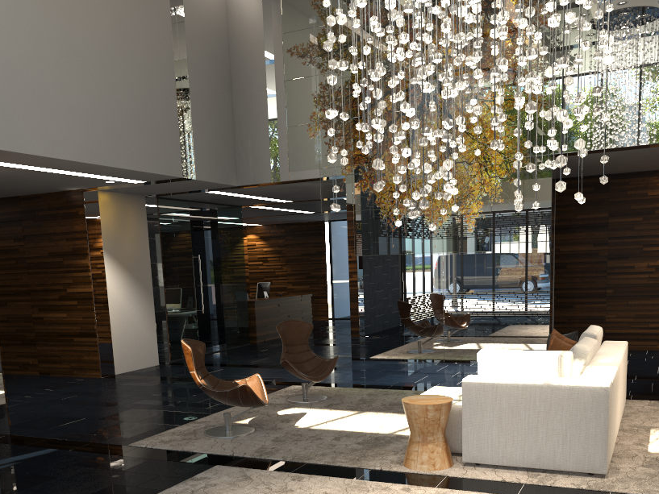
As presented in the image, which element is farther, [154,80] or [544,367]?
[154,80]

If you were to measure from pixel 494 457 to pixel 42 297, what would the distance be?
828 centimetres

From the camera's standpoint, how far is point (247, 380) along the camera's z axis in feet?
22.2

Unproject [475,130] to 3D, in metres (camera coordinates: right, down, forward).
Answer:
(0.67, -0.52, 3.38)

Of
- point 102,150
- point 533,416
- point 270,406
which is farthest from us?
point 102,150

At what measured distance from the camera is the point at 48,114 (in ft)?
25.5

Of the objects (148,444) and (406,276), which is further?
(406,276)

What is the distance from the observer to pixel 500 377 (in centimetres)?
508

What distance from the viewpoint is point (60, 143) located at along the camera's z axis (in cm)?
785

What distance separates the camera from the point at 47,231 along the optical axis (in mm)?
10803

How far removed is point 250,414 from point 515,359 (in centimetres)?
323

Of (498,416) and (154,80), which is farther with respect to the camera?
(154,80)

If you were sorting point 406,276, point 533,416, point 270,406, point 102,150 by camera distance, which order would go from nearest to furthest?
1. point 533,416
2. point 270,406
3. point 102,150
4. point 406,276

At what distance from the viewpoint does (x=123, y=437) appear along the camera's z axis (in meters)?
6.46

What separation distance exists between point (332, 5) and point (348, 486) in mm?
6498

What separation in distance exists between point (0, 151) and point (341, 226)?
13498 mm

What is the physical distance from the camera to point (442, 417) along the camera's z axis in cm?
505

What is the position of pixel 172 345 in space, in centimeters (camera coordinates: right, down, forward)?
(-275, 170, 1206)

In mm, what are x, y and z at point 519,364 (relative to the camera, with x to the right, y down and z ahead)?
(1418, 871, 5135)

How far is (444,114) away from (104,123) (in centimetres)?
396

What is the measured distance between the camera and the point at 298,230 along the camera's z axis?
20.5 meters

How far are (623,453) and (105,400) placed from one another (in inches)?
239

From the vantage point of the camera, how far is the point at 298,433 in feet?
20.8
